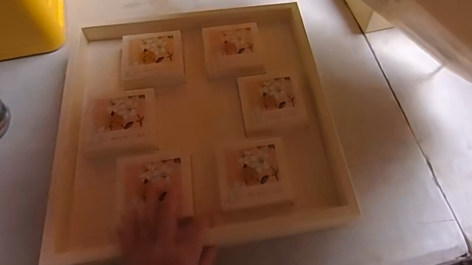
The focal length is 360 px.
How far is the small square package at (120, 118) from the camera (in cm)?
46.6
